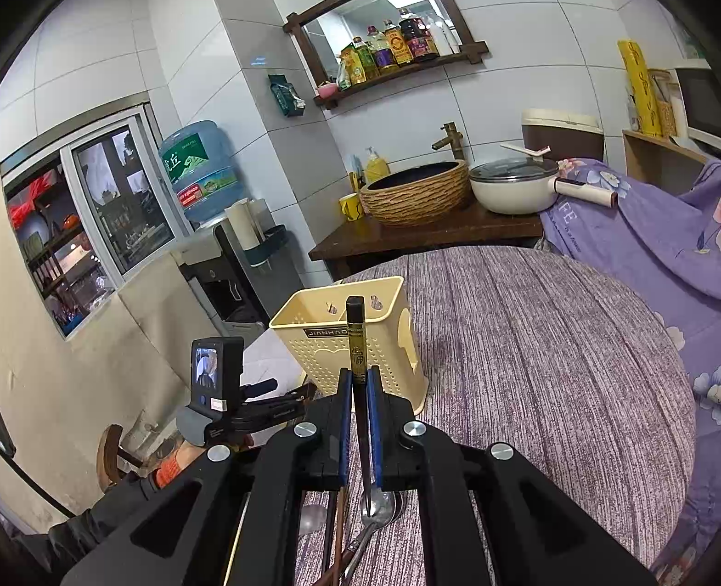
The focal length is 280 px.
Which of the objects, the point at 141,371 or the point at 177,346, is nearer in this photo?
the point at 141,371

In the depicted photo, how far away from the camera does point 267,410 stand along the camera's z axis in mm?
268

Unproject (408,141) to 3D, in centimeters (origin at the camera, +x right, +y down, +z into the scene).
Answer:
(20.1, -64.6, 107.0)

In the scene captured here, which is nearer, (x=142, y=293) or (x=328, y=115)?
(x=142, y=293)

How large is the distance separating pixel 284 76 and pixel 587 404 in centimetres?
138.0

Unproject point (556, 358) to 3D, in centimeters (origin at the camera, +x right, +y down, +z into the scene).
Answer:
(25.0, 8.2, 29.0)

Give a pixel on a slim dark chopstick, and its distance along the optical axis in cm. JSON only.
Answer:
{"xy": [357, 342], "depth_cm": 10.8}

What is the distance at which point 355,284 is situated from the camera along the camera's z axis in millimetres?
317

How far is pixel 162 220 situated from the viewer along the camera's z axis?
1019mm

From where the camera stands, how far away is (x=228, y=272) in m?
0.960

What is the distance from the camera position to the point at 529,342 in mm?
332

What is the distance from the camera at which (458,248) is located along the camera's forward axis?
2.072ft

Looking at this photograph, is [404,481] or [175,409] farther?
[175,409]

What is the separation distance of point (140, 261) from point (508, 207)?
136.6 cm

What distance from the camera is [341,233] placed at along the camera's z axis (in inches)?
43.02

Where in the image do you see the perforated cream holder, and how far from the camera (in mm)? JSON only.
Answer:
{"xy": [315, 352], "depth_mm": 297}

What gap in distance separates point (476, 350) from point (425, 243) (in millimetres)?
493

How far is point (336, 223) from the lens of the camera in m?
1.191

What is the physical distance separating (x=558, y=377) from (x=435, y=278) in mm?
334
